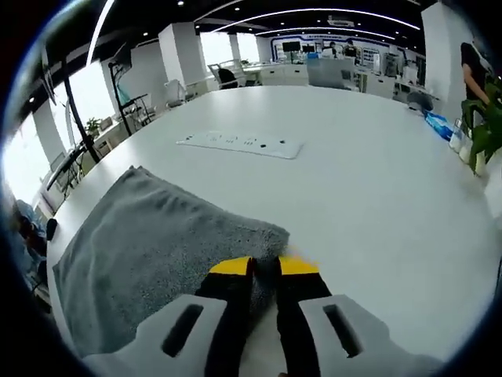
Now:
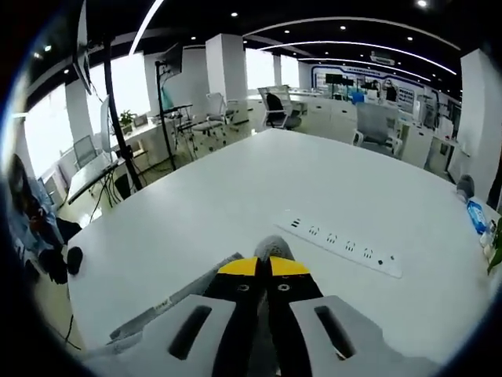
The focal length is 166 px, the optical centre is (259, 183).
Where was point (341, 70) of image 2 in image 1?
[301, 38]
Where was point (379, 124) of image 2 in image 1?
[333, 77]
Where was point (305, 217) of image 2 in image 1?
[200, 132]
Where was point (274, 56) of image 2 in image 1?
[230, 36]
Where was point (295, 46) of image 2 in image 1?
[249, 22]
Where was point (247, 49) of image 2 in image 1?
[201, 34]
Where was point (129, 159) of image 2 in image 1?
[91, 146]
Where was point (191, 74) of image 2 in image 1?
[150, 68]
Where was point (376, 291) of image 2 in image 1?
[251, 171]
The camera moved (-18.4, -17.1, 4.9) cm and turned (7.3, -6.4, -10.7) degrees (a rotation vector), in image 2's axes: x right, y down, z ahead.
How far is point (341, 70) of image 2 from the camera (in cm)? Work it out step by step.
Match in image 1: (301, 38)
Lens distortion: too large to triangulate
Depth ≈ 477.8 cm
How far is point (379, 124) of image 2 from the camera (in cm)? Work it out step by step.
Match in image 1: (333, 77)
Lens distortion: too large to triangulate
Depth ≈ 158.5 cm
